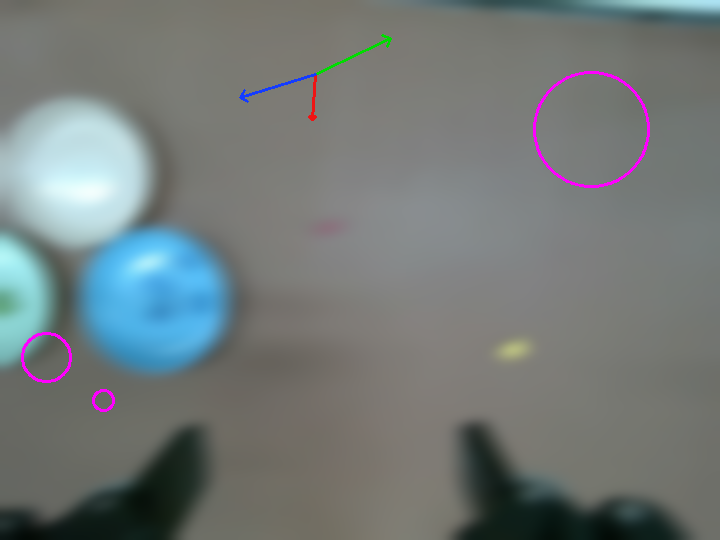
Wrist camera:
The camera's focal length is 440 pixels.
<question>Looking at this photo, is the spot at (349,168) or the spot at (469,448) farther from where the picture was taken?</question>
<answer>The spot at (349,168)</answer>
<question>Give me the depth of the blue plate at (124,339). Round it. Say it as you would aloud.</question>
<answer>Sixty-one centimetres</answer>
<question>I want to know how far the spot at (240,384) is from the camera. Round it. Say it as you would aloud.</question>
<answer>Sixty-two centimetres</answer>
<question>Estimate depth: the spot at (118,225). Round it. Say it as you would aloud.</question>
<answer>Fifty-nine centimetres</answer>
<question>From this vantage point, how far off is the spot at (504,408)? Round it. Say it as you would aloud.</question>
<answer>Sixty-three centimetres</answer>
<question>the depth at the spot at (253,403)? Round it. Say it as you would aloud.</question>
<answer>Sixty-two centimetres</answer>
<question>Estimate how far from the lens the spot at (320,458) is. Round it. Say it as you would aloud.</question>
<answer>Sixty-three centimetres</answer>
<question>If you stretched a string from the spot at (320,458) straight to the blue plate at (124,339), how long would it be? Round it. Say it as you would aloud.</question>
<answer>Thirty-three centimetres</answer>
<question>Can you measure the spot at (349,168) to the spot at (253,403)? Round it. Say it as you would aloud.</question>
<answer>Thirty-six centimetres</answer>
